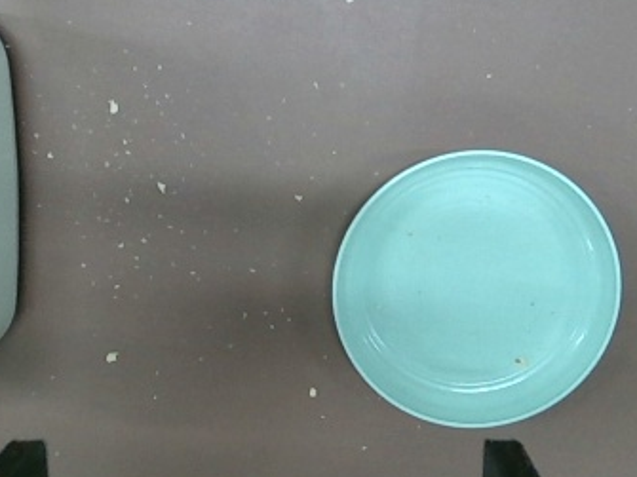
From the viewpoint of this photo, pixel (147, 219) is 0.528 m away.
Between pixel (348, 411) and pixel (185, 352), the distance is 0.128 m.
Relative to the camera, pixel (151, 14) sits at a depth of 0.495 m.
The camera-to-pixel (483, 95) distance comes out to 0.503 m.
